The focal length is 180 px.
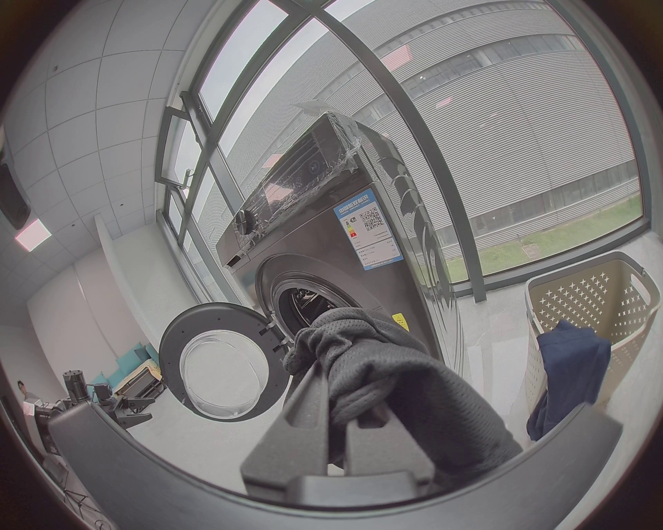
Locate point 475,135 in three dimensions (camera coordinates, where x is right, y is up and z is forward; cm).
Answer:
(67.0, 60.5, 57.7)

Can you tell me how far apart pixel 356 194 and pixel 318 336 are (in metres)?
0.204

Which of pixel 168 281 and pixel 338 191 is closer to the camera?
pixel 338 191

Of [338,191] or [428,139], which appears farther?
[428,139]

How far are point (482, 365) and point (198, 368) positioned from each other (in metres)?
0.992

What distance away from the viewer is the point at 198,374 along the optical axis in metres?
0.437

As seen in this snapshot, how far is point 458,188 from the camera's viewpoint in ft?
2.421

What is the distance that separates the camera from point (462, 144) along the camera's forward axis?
632mm

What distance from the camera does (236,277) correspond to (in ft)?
1.883

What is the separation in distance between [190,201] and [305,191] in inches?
110.35

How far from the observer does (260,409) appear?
0.502 m

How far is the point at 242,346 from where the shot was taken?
494 mm

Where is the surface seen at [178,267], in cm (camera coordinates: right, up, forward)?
(-321.1, -5.6, 304.6)

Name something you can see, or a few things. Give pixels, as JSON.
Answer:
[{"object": "blue garment", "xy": [569, 377]}]

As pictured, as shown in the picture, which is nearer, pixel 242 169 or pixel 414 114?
pixel 414 114

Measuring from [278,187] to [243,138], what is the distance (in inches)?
57.45

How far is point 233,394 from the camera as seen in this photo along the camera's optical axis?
47.2cm

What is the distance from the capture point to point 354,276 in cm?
30.2
